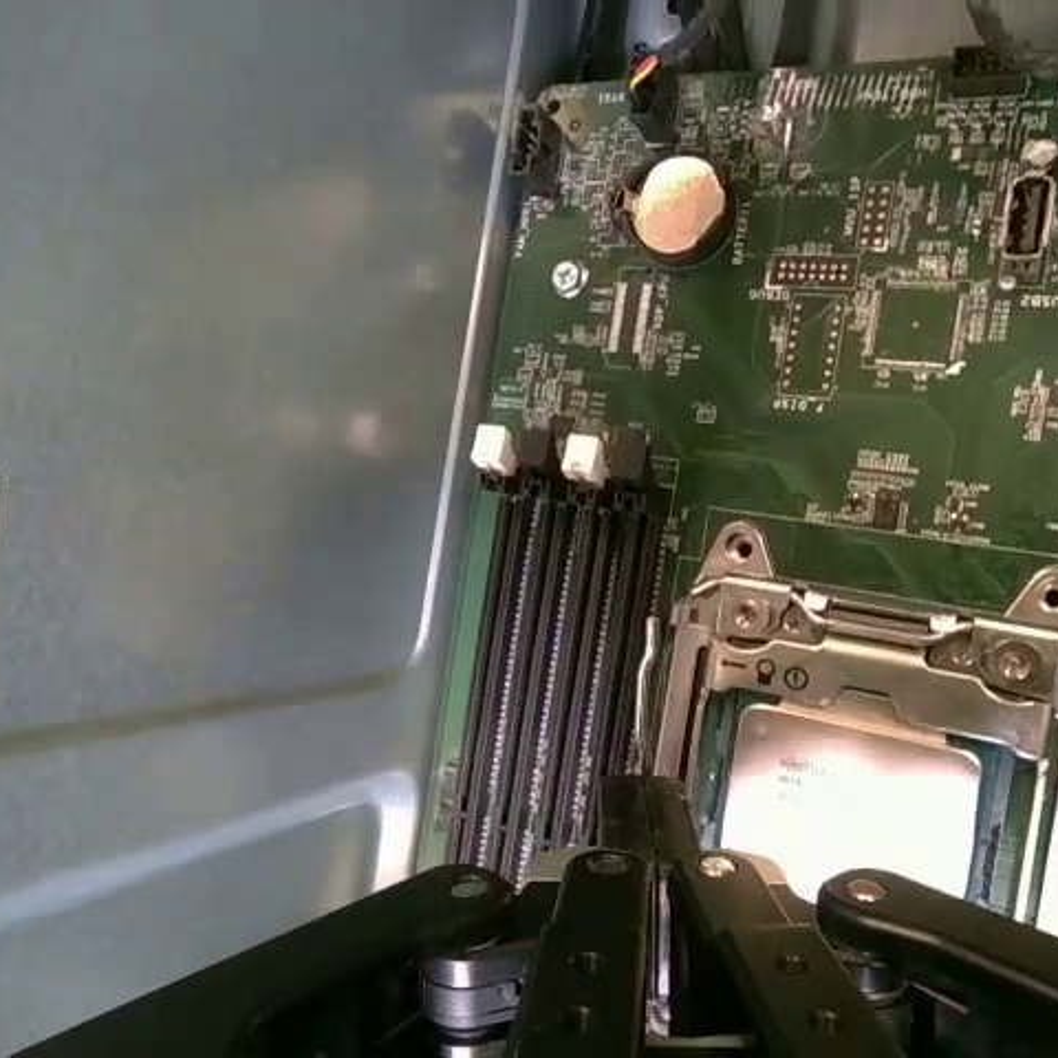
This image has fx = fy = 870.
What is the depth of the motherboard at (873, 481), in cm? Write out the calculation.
True size ≈ 14.4 cm
Edge pixels: (860, 847), (888, 65)
Apparent size = √((888 - 860)² + (847 - 65)²) = 783 px
Depth = focal length · true size / apparent size = 870 · 14.4 / 783 = 16.0 cm
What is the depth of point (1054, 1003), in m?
0.083
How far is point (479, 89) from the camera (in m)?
0.181
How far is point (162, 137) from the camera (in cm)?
11.6
